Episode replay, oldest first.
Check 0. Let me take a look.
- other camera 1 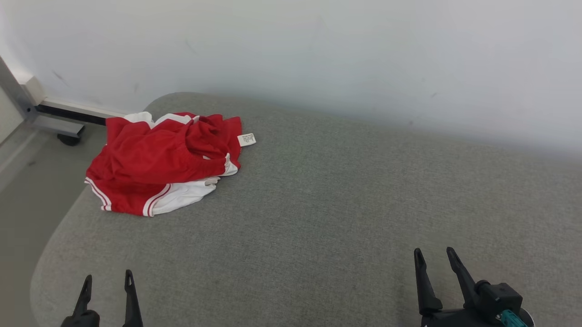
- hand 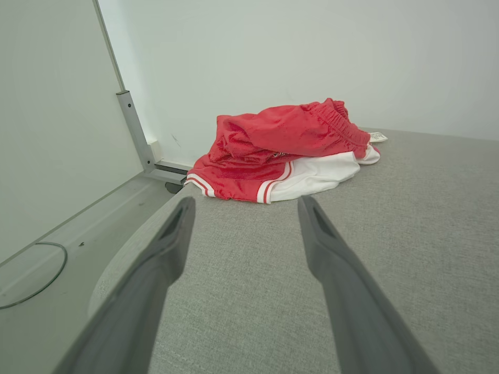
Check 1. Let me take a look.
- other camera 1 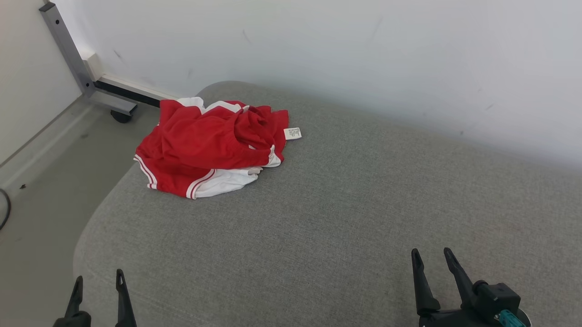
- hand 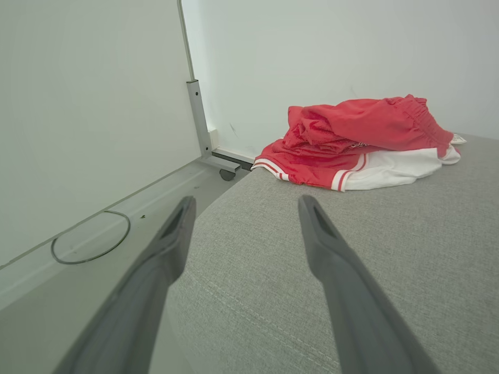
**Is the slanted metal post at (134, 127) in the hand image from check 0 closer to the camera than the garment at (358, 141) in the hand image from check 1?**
No.

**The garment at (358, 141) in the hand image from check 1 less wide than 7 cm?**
No.

